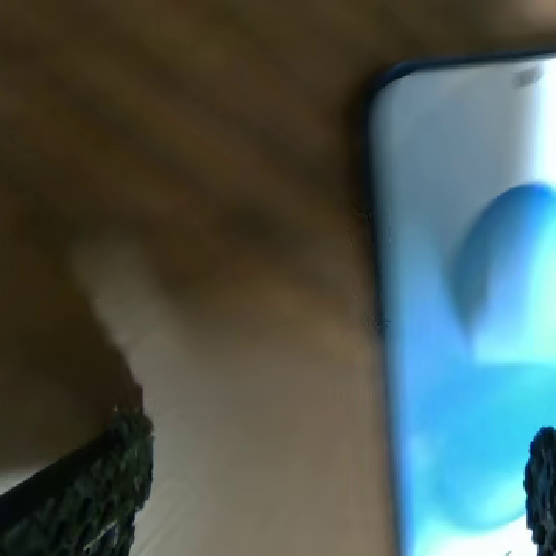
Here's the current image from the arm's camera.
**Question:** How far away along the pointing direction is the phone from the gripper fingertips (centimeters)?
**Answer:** 4.0 cm

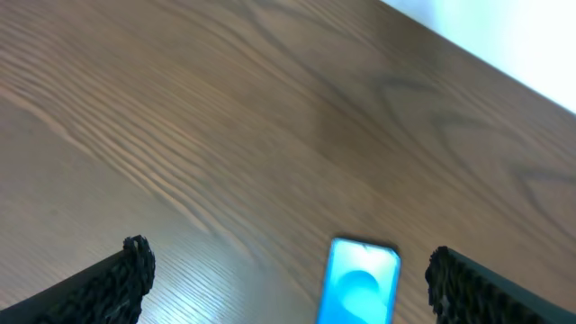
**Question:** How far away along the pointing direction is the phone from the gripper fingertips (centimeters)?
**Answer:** 15.4 cm

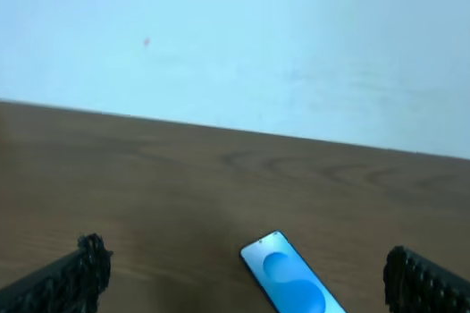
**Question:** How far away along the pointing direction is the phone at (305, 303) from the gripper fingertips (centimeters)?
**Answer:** 17.6 cm

